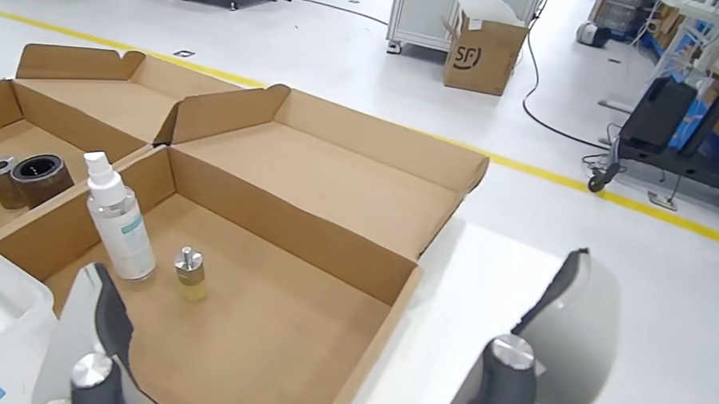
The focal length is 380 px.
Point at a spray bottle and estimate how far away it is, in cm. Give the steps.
Pixel: (119, 226)
Opposite edges: (94, 224), (139, 208)
Apparent span = √((139 - 94)² + (224 - 208)²) = 48 px
True span ≈ 4.0 cm
Distance from the camera = focal length · true span / apparent span = 380 · 4.0 / 48 = 31.7 cm
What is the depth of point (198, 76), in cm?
66.0
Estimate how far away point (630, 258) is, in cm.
132.4
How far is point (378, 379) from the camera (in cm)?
32.5
